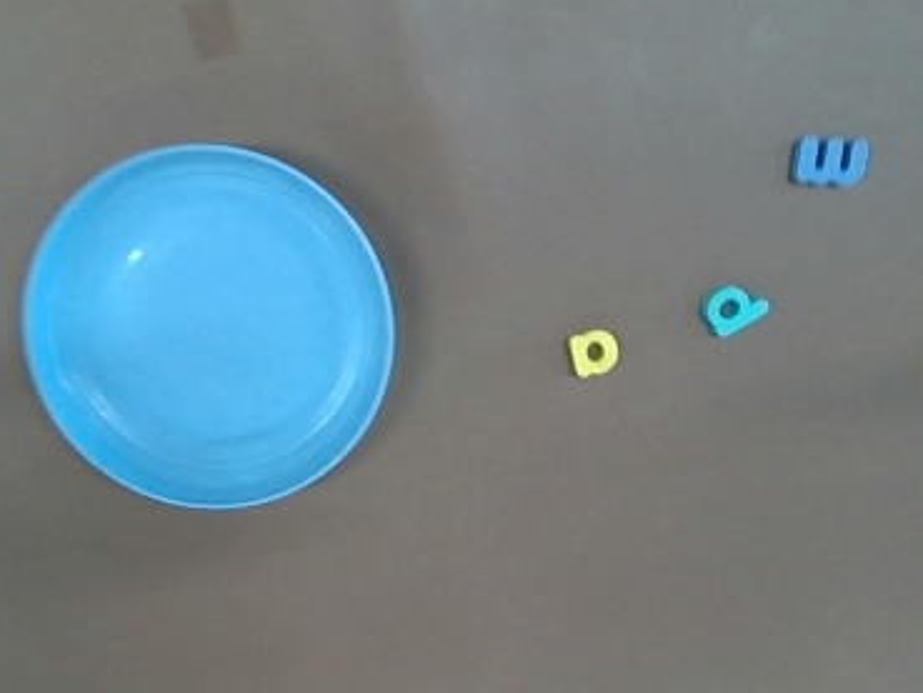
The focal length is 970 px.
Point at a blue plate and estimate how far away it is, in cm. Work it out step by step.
Pixel: (211, 333)
Opposite edges: (26, 326), (393, 326)
Span in pixels = 393 − 26 = 367 px
Actual span ≈ 19.7 cm
Distance from the camera = focal length × actual span / span in pixels = 970 × 19.7 / 367 = 52.1 cm
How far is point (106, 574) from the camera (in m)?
0.579
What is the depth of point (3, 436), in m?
0.558
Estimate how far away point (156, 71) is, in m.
0.508
